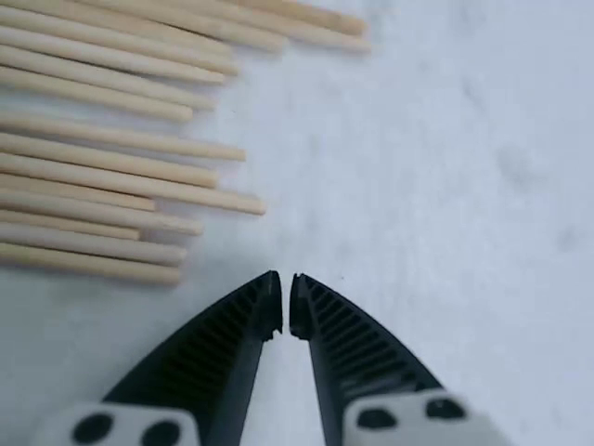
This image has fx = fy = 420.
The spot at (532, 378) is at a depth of 0.17 m.
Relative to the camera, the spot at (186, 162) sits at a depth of 0.14 m.
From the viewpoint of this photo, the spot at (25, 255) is 0.13 m away.
